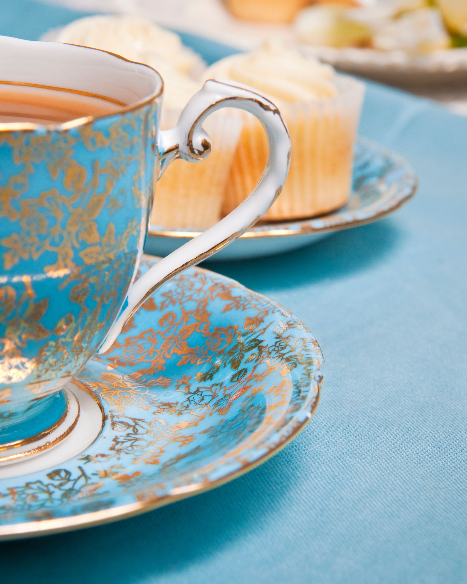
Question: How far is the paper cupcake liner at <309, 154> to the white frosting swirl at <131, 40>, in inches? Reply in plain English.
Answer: The segment joining the paper cupcake liner at <309, 154> and the white frosting swirl at <131, 40> has a length of 4.3 in.

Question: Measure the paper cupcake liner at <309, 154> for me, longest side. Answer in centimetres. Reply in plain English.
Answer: End to end, the paper cupcake liner at <309, 154> spans about 6.0 cm.

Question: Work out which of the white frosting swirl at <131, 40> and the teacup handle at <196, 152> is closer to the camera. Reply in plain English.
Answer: Comparing the white frosting swirl at <131, 40> with the teacup handle at <196, 152>, the nearer to the camera is the teacup handle.

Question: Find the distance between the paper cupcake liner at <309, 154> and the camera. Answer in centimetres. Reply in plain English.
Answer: Relative to the camera, the paper cupcake liner at <309, 154> sits at a depth of 33.3 cm.

